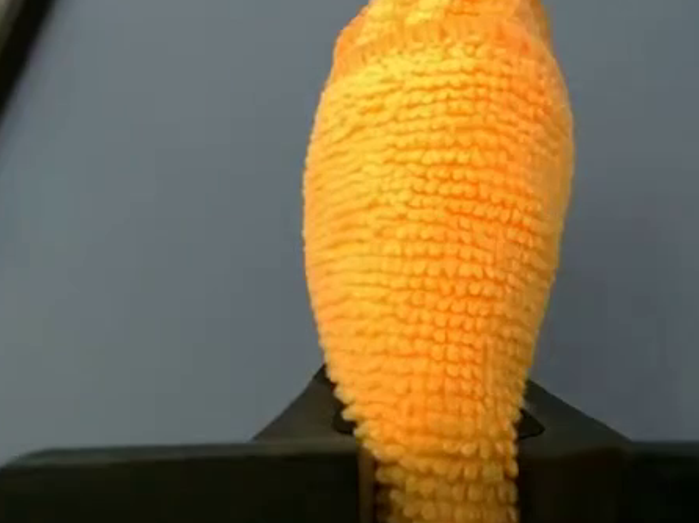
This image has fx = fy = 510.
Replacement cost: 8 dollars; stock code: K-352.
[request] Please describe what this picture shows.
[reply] A bunched orange cloth with a looped texture stands out against a plain grey background, with dark gripper parts along the bottom edge.
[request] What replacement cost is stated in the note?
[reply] The stated replacement cost is 8 dollars.
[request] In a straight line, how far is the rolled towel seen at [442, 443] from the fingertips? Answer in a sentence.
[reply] Distance from the claw tips to the rolled towel seen at [442, 443] is estimated at 5.0 cm.
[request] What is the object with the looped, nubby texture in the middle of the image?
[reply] An orange cloth or towel
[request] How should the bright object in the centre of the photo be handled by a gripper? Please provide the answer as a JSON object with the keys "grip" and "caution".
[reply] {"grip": "Close the jaws firmly on the gathered fabric so that it does not slip.", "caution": "Keep the loose fabric from catching on nearby items."}
